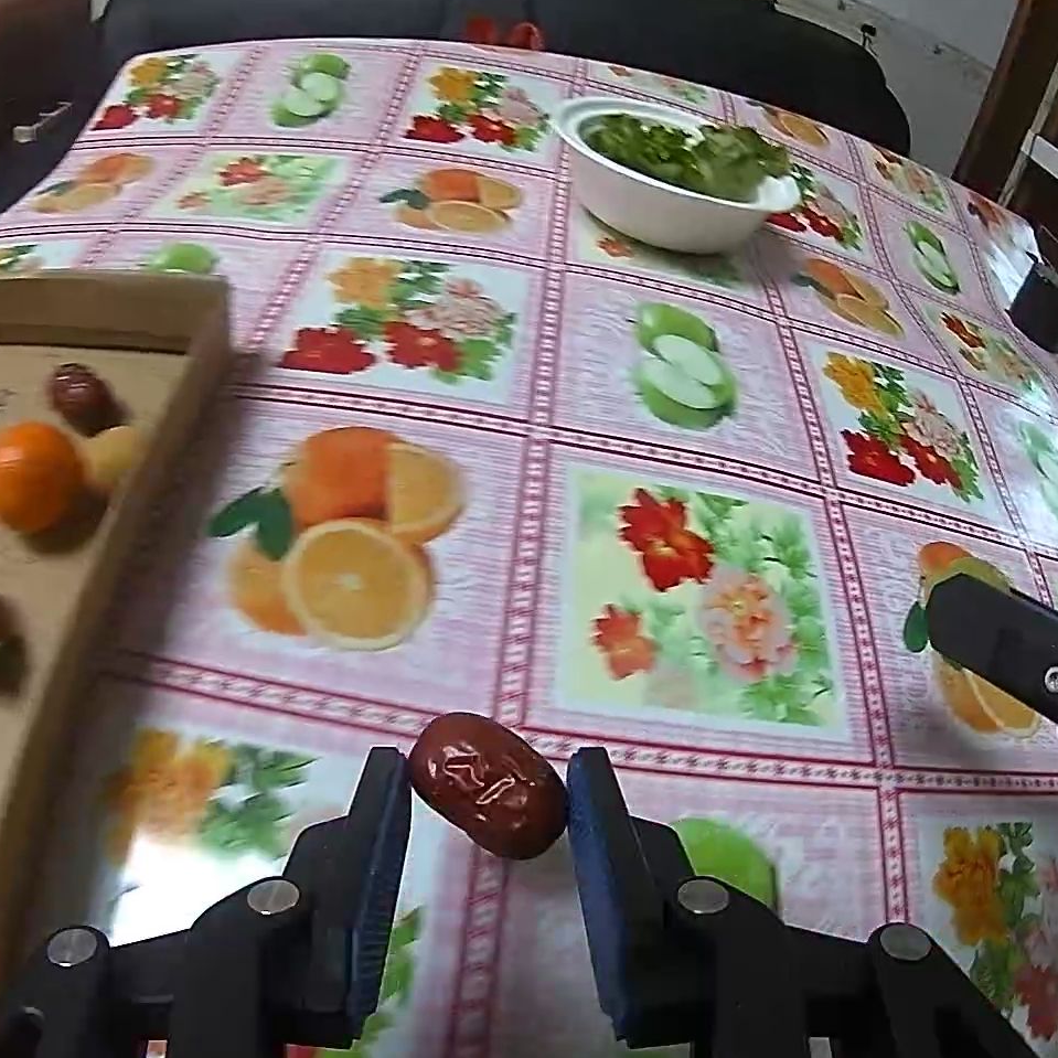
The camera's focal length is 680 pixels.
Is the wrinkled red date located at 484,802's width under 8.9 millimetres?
No
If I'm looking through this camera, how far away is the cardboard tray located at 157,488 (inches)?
7.9
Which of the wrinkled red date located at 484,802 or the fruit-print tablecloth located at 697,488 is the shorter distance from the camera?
wrinkled red date
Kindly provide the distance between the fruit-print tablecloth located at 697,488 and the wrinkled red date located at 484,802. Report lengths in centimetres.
17.1
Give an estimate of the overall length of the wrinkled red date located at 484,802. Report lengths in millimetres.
31
